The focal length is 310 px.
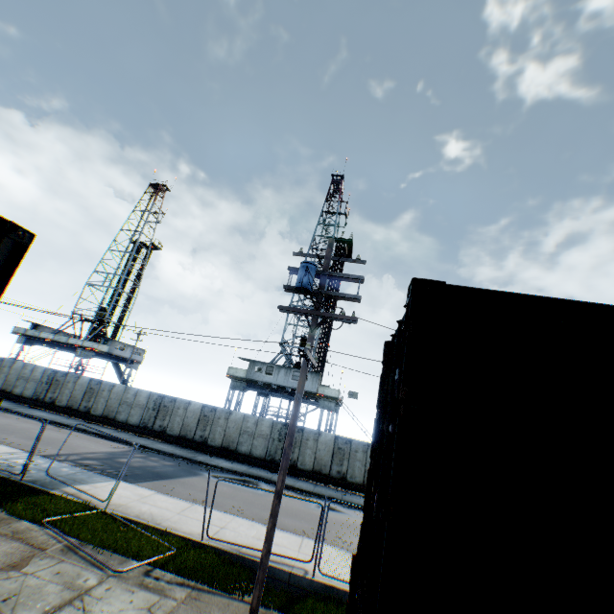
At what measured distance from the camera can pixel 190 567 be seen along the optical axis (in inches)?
336

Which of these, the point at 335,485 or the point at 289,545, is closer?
the point at 289,545

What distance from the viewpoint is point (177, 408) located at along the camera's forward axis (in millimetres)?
25391

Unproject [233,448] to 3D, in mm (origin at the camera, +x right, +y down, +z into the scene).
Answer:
(-5674, 10940, 23734)

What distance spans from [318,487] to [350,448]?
3.56m

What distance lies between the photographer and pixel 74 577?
23.4ft

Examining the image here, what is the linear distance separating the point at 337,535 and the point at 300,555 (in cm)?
377

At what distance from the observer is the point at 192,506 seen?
12.8 meters

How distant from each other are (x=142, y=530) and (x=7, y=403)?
25729 mm

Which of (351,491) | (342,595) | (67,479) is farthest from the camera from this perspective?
(351,491)

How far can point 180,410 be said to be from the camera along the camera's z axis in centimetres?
2530

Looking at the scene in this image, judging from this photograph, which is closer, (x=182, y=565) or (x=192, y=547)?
(x=182, y=565)

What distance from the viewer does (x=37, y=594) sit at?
6379 millimetres

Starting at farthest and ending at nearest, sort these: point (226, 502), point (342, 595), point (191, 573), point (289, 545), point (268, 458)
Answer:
point (268, 458), point (226, 502), point (289, 545), point (342, 595), point (191, 573)

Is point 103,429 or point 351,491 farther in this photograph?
point 103,429

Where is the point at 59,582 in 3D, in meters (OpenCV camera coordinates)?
(-5.50, 6.15, 6.84)

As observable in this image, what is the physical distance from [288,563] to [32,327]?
165 ft

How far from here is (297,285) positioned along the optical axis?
871 centimetres

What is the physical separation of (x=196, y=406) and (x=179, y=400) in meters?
1.57

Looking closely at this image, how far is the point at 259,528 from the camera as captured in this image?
1209 centimetres

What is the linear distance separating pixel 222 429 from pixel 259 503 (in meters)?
9.71

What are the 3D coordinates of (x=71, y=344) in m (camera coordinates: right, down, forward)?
(-29.66, 4.77, 38.66)

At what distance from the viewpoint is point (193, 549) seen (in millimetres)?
9414
